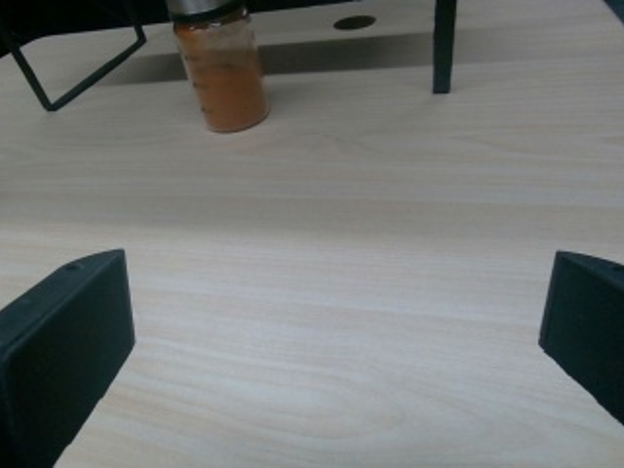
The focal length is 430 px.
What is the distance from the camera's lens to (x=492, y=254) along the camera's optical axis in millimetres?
240

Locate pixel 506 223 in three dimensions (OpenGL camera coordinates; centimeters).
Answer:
(11.6, 0.6, -25.8)

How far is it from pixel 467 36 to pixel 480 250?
1.123ft

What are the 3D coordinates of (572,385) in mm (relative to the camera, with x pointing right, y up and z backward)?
(110, -64, -182)

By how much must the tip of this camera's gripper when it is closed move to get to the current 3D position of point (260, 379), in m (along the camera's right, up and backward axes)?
(-0.029, -0.063, -0.088)

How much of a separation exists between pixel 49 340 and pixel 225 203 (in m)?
0.250

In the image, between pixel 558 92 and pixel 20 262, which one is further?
pixel 558 92

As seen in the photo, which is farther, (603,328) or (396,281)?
(396,281)

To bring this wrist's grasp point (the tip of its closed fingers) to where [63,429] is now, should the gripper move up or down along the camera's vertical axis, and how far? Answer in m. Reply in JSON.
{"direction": "down", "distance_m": 0.025}

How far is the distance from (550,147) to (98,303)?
1.052 ft

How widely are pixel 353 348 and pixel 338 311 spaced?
0.024 metres

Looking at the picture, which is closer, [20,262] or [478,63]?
[20,262]

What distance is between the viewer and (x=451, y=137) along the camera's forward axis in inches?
13.14

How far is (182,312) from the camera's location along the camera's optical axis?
236 millimetres

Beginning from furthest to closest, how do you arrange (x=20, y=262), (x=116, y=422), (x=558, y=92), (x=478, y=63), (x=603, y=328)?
(x=478, y=63) → (x=558, y=92) → (x=20, y=262) → (x=116, y=422) → (x=603, y=328)

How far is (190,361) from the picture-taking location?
0.212 meters

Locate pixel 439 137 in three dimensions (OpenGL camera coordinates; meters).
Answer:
(0.099, 0.075, -0.334)

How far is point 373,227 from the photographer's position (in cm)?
26.9

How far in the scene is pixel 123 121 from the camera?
0.435m

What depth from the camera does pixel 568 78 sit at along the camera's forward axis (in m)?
0.378

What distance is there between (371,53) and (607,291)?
454 mm

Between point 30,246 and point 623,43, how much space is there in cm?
54.9

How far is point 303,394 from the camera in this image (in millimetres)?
193

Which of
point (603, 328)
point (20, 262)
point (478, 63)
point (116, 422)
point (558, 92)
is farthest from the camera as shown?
point (478, 63)

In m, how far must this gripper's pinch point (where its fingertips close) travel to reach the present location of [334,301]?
0.121

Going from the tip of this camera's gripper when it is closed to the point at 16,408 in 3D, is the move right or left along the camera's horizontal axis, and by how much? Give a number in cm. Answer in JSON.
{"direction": "left", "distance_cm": 4.4}

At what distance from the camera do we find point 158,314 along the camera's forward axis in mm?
238
